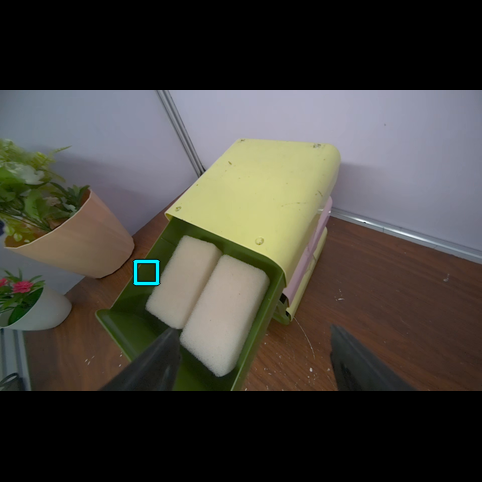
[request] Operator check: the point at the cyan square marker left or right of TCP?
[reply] left
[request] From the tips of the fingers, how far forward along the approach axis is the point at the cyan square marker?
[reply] about 14.1 centimetres
